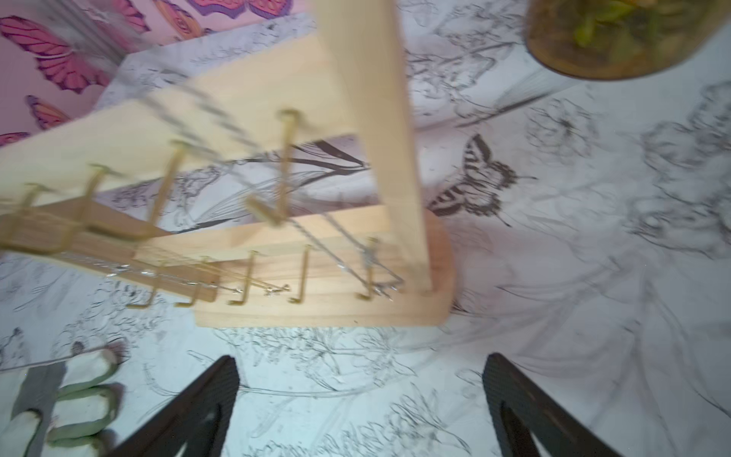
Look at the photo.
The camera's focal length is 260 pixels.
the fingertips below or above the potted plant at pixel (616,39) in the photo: below
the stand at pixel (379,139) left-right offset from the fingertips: right by 4 millimeters
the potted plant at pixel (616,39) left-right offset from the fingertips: right by 198 millimeters
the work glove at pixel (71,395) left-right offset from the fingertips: left by 306 millimeters
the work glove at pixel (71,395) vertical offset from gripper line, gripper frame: down by 186 millimeters
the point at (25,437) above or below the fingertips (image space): below
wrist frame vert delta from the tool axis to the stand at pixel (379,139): up by 77 millimeters
